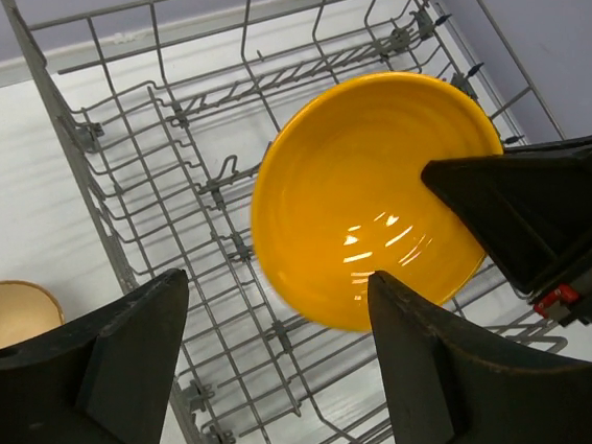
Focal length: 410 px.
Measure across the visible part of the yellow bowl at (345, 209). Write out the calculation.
Physical span ~ 12.5 cm
Opposite edges: (351, 329), (394, 72)
Apparent span = sqrt((394 - 351)**2 + (329 - 72)**2) = 261 px
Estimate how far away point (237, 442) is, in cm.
45.1
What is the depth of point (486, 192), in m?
0.196
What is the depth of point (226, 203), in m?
0.507
